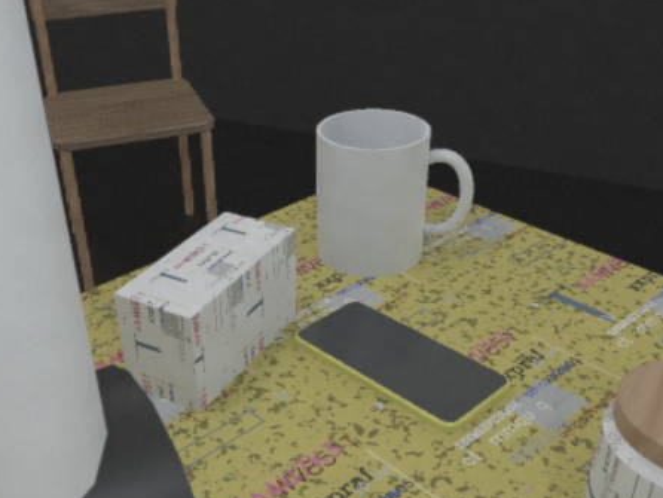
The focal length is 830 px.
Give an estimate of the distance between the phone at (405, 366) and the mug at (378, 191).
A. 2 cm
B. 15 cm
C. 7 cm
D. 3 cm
B
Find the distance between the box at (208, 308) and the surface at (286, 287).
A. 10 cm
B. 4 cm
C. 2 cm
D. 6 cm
A
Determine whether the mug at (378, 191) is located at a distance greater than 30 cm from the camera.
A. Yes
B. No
A
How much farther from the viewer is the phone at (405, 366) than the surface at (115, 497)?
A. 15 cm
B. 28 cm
B
